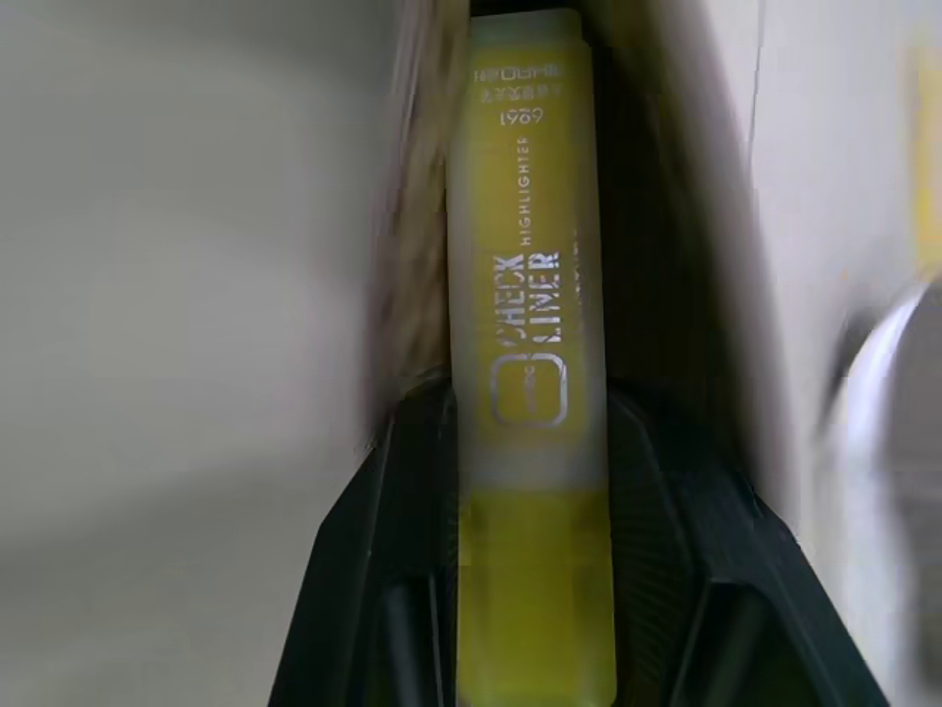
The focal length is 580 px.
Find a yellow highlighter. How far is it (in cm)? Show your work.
Pixel: (527, 338)
Edge pixels: (453, 360), (604, 357)
Size in pixels = sqrt((604 - 453)^2 + (360 - 357)^2) = 151 px
Actual size: about 2.3 cm
Depth = focal length * actual size / size in pixels = 580 * 2.3 / 151 = 8.8 cm
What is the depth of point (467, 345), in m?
0.089
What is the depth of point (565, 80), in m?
0.090
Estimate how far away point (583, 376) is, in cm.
8.7
